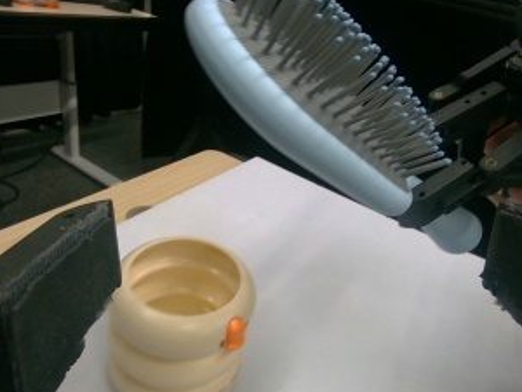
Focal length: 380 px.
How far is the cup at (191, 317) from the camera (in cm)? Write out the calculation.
Actual size ≈ 9.0 cm
Opposite edges: (110, 317), (249, 317)
Apparent size = 249 - 110 = 139 px
Distance from the camera = focal length · actual size / apparent size = 380 · 9.0 / 139 = 24.6 cm
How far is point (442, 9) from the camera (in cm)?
110.5
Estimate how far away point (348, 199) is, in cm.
63.0
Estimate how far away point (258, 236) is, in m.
0.489
